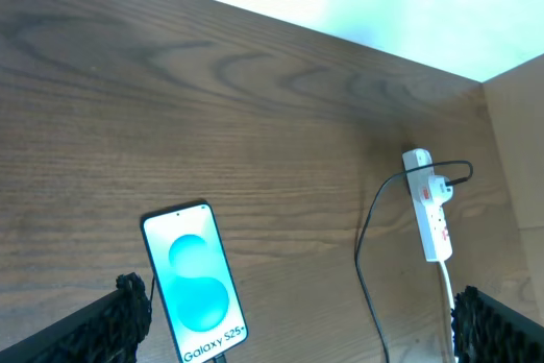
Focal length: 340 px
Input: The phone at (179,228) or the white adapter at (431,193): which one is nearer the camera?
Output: The phone, by the look of it.
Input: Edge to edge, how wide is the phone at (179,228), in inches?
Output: 2.8in
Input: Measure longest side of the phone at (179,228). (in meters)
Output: 0.158m, roughly.
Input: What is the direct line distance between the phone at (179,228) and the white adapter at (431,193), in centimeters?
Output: Somewhere around 41.2cm.
